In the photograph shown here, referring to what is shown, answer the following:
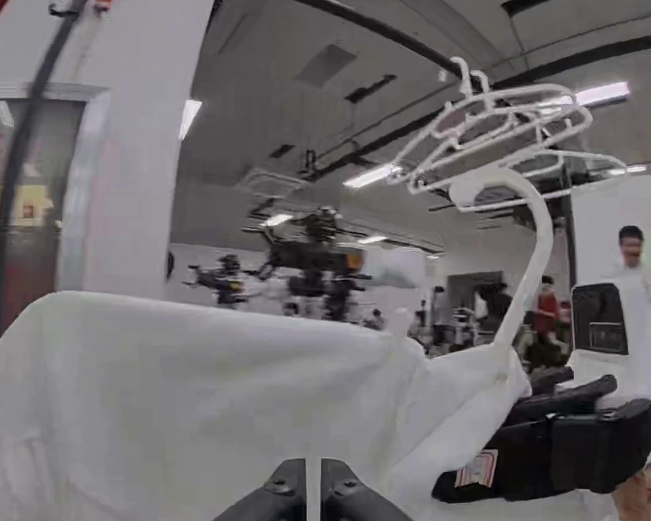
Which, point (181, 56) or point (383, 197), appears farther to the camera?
point (383, 197)

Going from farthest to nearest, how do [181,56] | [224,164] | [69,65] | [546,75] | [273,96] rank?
[224,164]
[273,96]
[546,75]
[181,56]
[69,65]

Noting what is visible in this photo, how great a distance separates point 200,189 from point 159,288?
16.945 ft

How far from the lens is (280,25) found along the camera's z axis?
349.5 centimetres

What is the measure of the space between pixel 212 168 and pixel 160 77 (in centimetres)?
480.1

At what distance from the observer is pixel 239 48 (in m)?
3.707

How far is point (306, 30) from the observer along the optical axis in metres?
3.627

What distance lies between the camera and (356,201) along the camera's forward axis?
20.690ft

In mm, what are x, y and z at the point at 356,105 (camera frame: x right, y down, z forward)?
(472, -2381, 4929)

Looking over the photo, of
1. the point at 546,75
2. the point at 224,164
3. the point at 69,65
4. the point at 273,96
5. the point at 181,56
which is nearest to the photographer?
the point at 69,65

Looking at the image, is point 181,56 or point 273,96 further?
point 273,96

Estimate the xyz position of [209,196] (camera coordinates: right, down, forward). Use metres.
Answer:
(-2.048, -1.187, 5.870)

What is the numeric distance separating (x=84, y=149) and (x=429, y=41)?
4482 millimetres

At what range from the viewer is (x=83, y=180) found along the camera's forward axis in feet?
2.661

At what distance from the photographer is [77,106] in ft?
2.663

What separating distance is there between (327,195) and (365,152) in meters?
1.196

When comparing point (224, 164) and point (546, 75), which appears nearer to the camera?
point (546, 75)

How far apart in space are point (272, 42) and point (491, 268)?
507.7 centimetres

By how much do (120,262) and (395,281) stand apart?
902 mm

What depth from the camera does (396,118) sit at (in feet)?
16.860

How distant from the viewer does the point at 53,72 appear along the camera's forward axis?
3.012 ft

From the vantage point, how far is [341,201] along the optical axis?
632.0 cm

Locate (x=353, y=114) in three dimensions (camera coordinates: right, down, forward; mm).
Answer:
(448, -2300, 5116)
